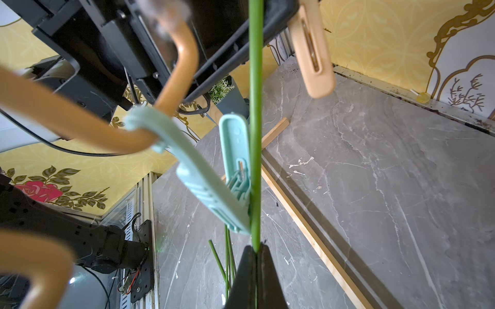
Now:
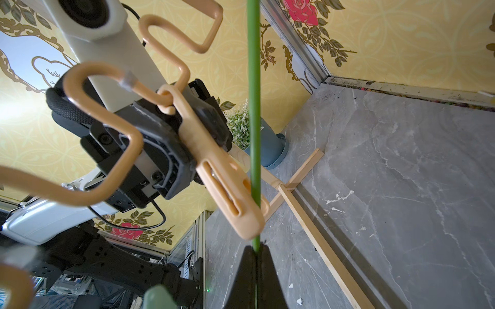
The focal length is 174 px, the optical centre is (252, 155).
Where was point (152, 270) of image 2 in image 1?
[92, 232]
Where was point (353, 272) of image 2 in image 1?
[308, 221]
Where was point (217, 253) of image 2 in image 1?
[170, 215]
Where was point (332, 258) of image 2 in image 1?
[294, 210]
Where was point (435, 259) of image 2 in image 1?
[368, 208]
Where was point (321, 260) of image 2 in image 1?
[284, 212]
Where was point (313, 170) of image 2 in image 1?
[279, 138]
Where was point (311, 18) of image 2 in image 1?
out of view
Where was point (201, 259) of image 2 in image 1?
[149, 221]
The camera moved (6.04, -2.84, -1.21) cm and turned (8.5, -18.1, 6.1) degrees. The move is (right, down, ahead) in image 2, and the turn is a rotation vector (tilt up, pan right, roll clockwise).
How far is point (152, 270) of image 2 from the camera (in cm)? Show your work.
Match in image 1: (92, 232)
Lens distortion: small, but non-square pixels can throw off triangulation
Estimated depth ≈ 47.3 cm
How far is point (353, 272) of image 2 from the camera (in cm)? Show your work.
Match in image 1: (308, 221)
Lens distortion: small, but non-square pixels can throw off triangulation
Estimated depth ≈ 28.6 cm
